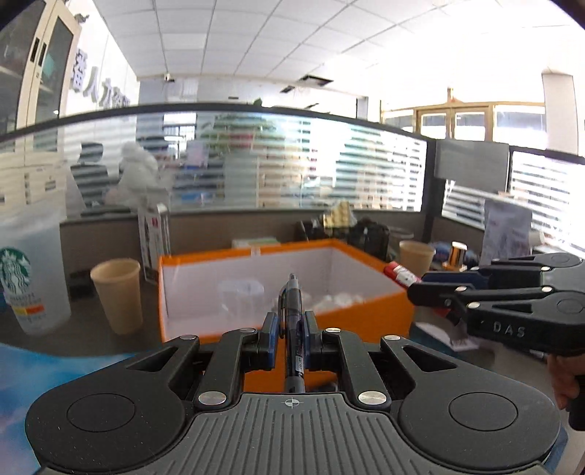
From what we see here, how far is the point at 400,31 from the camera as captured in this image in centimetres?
210.4

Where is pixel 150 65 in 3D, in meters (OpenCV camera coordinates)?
(-2.210, -2.885, 3.060)

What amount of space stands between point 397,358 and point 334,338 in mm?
28

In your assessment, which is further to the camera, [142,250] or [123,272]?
[142,250]

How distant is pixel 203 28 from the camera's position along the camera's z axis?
222.3 cm

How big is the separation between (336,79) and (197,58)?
243.2cm

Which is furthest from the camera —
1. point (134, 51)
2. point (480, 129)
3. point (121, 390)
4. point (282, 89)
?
point (282, 89)

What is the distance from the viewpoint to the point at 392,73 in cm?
347.5

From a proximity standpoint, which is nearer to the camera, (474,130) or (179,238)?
(179,238)

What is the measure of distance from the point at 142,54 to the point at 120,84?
51.9 cm

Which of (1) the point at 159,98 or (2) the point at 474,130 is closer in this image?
(2) the point at 474,130

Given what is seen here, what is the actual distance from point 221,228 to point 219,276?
0.176 metres

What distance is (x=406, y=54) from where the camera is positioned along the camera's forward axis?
269.3 centimetres

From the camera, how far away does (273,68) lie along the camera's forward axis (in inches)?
148.55

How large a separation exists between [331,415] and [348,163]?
1.981 ft

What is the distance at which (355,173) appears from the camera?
1.992ft

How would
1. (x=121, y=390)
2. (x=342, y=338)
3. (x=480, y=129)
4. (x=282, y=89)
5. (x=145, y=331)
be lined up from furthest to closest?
(x=282, y=89) → (x=480, y=129) → (x=145, y=331) → (x=342, y=338) → (x=121, y=390)

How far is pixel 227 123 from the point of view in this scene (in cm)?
48.0

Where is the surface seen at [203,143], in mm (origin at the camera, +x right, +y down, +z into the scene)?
(-175, -210, 477)

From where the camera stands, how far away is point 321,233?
21.90 inches

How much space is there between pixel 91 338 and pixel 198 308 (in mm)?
177

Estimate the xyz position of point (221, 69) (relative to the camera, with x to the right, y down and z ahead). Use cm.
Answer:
(-121.0, -307.2, 374.0)

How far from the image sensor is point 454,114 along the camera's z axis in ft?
11.530
